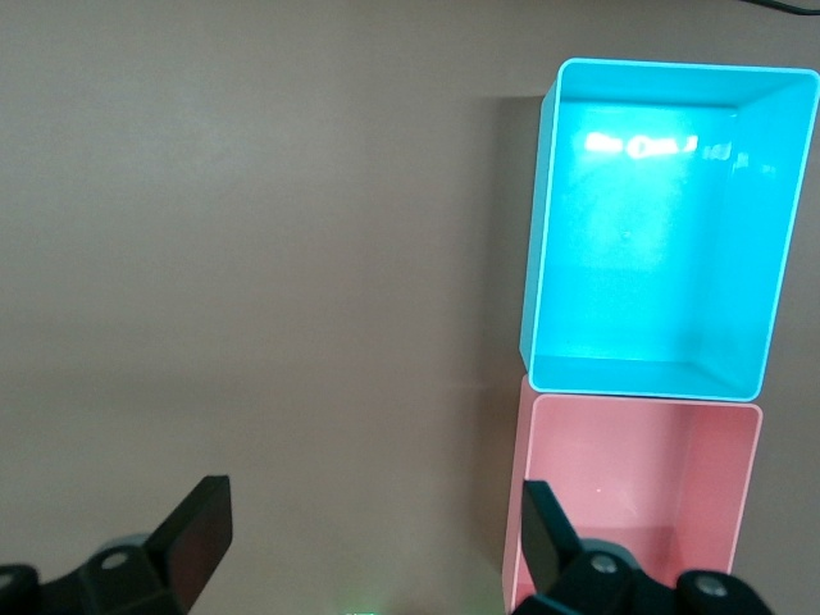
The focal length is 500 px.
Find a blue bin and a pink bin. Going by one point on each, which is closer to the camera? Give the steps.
Blue bin: pixel (670, 167), depth: about 56.1 cm
Pink bin: pixel (647, 474), depth: about 63.3 cm
Compare the depths: 56.1 < 63.3
Closer to the camera: blue bin
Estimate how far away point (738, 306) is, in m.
0.534
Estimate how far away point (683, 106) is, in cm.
54.9
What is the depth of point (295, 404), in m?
0.621
